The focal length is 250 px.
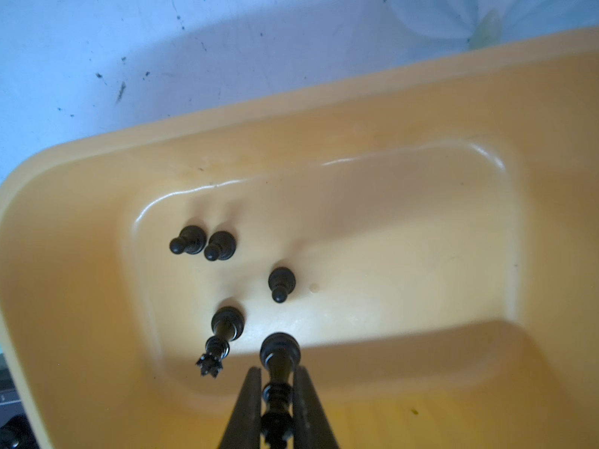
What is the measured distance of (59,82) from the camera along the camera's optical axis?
5.21 inches

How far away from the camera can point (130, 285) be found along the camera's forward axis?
0.141 meters

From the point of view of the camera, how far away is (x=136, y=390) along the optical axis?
0.134m

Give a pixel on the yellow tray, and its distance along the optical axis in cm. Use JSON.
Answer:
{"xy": [80, 163], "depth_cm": 7.8}

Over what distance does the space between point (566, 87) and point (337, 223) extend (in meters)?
0.091

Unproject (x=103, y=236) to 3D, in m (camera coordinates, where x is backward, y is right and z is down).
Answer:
(-0.126, -0.105, 0.006)

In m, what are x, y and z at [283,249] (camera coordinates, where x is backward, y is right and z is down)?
(-0.144, -0.010, 0.014)

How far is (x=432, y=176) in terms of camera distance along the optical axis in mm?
139

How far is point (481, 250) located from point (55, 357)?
214 millimetres

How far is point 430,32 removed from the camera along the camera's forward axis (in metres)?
0.134

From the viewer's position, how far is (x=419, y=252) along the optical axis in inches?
5.73

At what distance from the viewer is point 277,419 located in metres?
0.078

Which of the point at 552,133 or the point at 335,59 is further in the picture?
the point at 335,59

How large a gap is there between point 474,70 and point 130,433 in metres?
0.203

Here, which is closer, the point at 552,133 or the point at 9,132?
the point at 552,133

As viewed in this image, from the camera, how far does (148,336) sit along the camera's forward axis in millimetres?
147

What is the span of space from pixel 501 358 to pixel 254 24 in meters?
0.218
